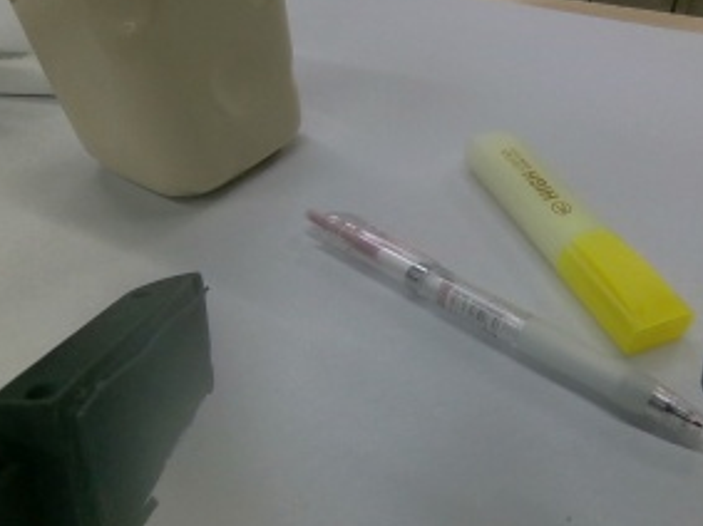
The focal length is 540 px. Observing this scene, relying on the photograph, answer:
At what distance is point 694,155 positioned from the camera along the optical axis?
23.0 centimetres

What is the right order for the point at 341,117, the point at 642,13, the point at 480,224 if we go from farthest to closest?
1. the point at 642,13
2. the point at 341,117
3. the point at 480,224

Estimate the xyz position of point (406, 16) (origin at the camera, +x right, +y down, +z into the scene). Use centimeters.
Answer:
(4.1, -18.2, 39.1)

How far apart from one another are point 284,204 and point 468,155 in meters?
0.08

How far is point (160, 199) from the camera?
239mm

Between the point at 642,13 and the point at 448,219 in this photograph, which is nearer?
the point at 448,219

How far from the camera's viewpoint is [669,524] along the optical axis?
0.12m

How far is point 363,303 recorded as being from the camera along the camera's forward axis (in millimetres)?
182

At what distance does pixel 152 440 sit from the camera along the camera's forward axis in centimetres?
7.8

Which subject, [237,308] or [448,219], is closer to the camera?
[237,308]

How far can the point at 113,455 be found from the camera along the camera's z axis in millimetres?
68

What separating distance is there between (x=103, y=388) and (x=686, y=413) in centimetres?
13.5

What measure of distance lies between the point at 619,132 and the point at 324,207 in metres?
0.15

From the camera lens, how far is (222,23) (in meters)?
0.20

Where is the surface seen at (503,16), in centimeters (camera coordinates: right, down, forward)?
(11.0, -17.9, 37.9)

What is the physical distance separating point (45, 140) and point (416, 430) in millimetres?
248

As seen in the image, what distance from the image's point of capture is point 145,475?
2.97 inches

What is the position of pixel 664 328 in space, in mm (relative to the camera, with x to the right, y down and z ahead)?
(92, 19, 150)

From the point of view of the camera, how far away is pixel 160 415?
0.263 ft

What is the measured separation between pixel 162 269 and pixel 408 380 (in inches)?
4.07

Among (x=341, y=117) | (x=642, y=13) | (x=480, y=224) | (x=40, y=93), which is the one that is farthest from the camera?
(x=642, y=13)

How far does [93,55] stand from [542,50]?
0.26m

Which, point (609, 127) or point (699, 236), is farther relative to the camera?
point (609, 127)
